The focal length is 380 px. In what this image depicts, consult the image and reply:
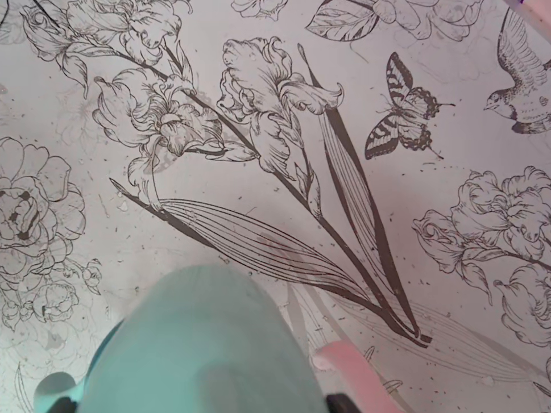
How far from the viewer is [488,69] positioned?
38.9cm

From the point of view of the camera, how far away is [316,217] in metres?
0.322

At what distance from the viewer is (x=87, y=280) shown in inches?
10.50

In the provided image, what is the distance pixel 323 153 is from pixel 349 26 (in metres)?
0.115

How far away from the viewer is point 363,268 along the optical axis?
325 mm

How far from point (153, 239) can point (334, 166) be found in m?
0.159

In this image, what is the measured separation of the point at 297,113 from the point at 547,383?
0.277m

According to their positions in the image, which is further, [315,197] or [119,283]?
[315,197]

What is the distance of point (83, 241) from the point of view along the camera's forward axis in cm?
27.0

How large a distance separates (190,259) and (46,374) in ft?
0.421

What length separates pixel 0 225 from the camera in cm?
25.6

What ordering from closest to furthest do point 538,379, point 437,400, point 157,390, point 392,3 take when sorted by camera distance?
point 157,390 < point 437,400 < point 538,379 < point 392,3

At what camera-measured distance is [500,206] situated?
0.366m

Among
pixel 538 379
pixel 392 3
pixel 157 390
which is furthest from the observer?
pixel 392 3

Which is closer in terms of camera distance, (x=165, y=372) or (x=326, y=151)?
(x=165, y=372)

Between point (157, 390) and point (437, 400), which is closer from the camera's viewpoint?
point (157, 390)

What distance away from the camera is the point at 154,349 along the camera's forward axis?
7.6 cm

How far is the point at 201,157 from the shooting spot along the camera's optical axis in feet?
1.002

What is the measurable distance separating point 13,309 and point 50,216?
0.068 m

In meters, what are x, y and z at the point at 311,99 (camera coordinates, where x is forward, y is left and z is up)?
(0.339, -0.027, 0.085)

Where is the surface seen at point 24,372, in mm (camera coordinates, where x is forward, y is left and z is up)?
(245, 178, -111)

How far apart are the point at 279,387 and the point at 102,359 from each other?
0.039 meters

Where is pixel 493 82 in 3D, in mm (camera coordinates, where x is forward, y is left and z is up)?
(387, -188, 104)
